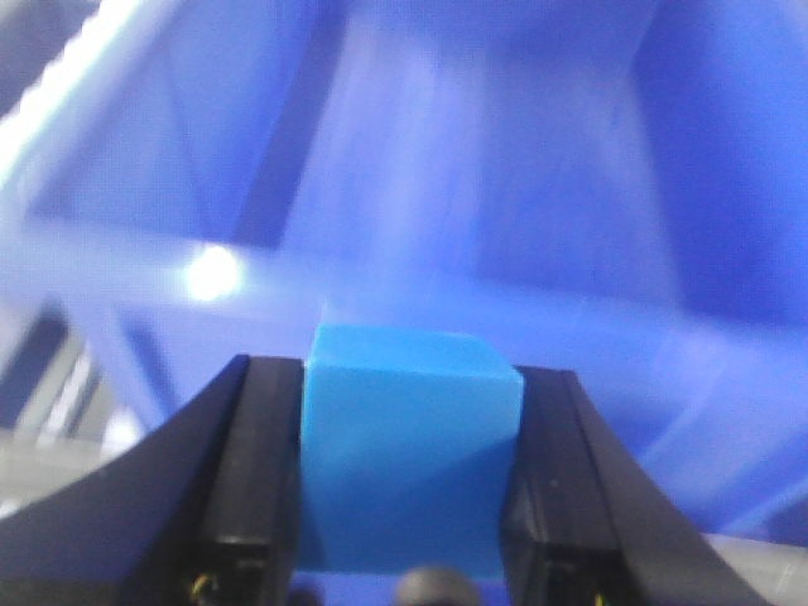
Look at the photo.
* **the blue block z distance from camera:** 4 in
